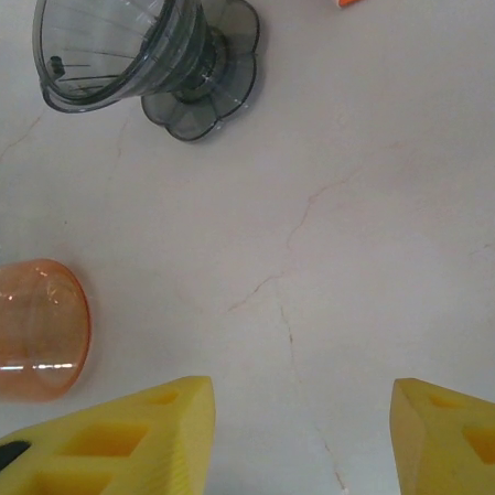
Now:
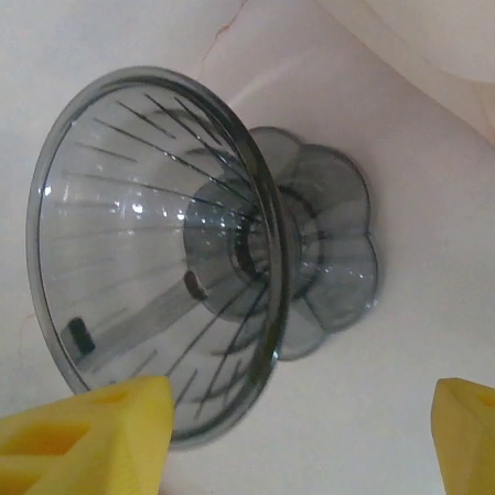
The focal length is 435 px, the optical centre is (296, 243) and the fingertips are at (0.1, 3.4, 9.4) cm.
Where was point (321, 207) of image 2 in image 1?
[230, 36]
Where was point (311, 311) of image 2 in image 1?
[211, 104]
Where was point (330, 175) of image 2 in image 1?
[240, 16]
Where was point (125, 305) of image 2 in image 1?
[89, 63]
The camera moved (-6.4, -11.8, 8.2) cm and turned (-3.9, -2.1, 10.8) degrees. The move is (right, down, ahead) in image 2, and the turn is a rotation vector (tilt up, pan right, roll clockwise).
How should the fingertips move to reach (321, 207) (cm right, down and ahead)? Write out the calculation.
In image 1: (230, 36)
Lens distortion: small
Without the rotation = (230, 36) rotated by (3.9, 2.1, -10.8) degrees = (203, 15)
Disparity in y = 15 − 207 = -192 px
Pixels from centre = 15 − 243 = -228 px
Depth = (focal length × move down − pixels from centre × move ahead) / disparity = (435 × (-11.8) − (-228) × 8.2) / (-192) = (-5133 − (-1869.6)) / (-192) = -3263.4 / (-192) = 17.0 cm
Right of the camera = (x − centre x) × depth / focal length = (321 − 296) × 17.0 / 435 = 1.0 cm
Down from the camera = (y − centre y) × depth / focal length = (207 − 243) × 17.0 / 435 = -1.4 cm
From the fingertips = (right, down, depth) − fingertips = (1.0, -1.4, 17.0) − (0.1, 3.4, 9.4) = (0.9, -4.8, 7.6) cm
If I closed now, would that point be between the fingertips? no
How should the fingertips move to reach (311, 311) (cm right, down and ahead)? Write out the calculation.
In image 1: (211, 104)
Lens distortion: small
Without the rotation = (211, 104) rotated by (3.9, 2.1, -10.8) degrees = (198, 89)
Disparity in y = 89 − 311 = -222 px
Pixels from centre = 89 − 243 = -154 px
Depth = (focal length × move down − pixels from centre × move ahead) / disparity = (435 × (-11.8) − (-154) × 8.2) / (-222) = (-5133 − (-1262.8)) / (-222) = -3870.2 / (-222) = 17.4 cm
Right of the camera = (x − centre x) × depth / focal length = (311 − 296) × 17.4 / 435 = 0.6 cm
Down from the camera = (y − centre y) × depth / focal length = (311 − 243) × 17.4 / 435 = 2.7 cm
From the fingertips = (right, down, depth) − fingertips = (0.6, 2.7, 17.4) − (0.1, 3.4, 9.4) = (0.5, -0.7, 8.0) cm
If I closed now, would that point be between the fingertips? no
